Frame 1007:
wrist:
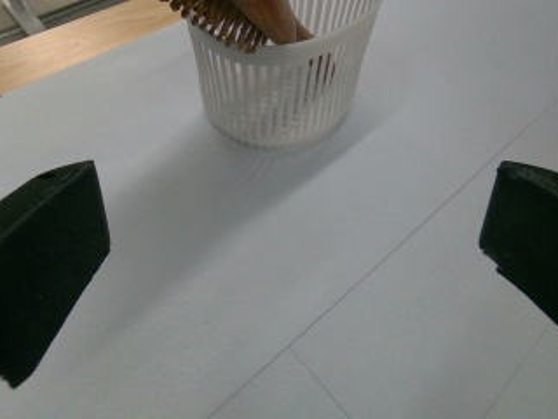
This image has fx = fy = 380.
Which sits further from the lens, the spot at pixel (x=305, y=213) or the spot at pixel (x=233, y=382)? spot at pixel (x=305, y=213)
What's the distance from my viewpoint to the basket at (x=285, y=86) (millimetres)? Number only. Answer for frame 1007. 232
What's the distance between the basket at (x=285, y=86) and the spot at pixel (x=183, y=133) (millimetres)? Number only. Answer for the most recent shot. 100
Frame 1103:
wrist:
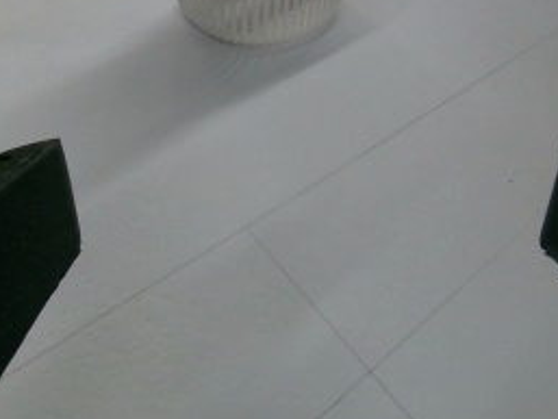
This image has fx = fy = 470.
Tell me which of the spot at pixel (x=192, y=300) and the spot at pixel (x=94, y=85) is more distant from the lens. spot at pixel (x=94, y=85)
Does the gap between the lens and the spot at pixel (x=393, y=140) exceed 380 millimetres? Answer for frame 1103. no
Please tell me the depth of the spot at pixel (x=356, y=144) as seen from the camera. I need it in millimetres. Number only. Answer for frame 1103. 288
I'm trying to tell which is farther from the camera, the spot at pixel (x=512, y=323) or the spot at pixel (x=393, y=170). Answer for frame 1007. spot at pixel (x=393, y=170)
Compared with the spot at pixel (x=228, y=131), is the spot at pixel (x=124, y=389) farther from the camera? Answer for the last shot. no
